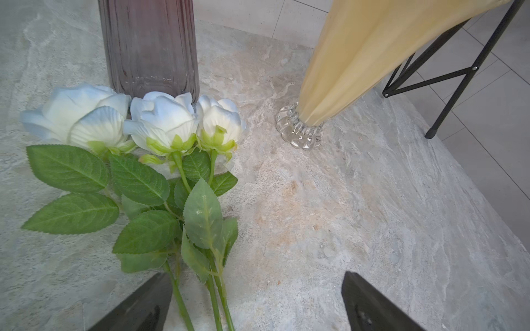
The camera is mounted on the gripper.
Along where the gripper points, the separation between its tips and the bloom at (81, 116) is 0.099m.
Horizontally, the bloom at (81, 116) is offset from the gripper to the left.
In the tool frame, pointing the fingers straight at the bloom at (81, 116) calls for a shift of 0.150m to the left and 0.057m up.
